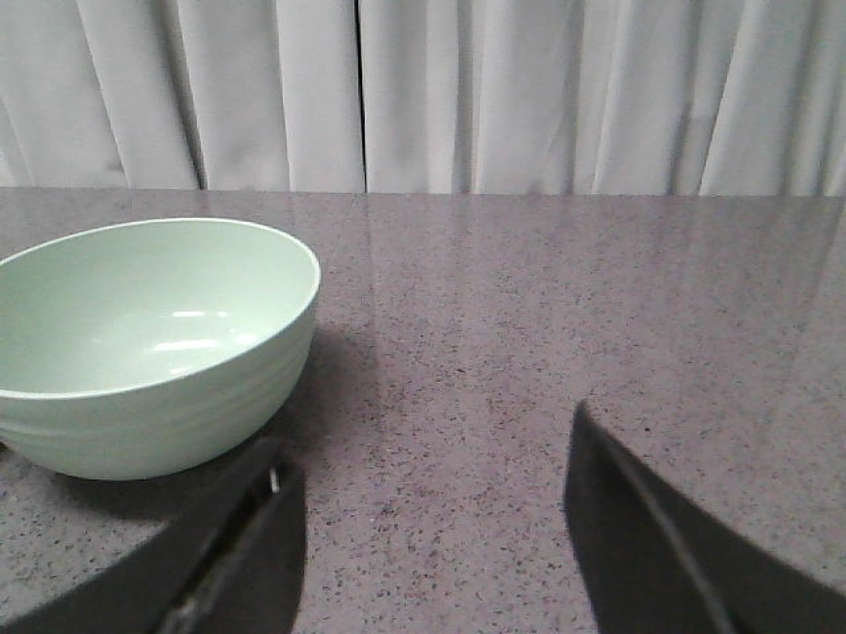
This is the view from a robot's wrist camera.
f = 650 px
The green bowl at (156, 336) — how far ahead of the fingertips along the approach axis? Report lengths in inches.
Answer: 12.4 in
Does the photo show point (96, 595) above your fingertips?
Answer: no
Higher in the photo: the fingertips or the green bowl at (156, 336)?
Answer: the green bowl at (156, 336)
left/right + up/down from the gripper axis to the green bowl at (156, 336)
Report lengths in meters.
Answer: 0.186 m to the left, 0.109 m down
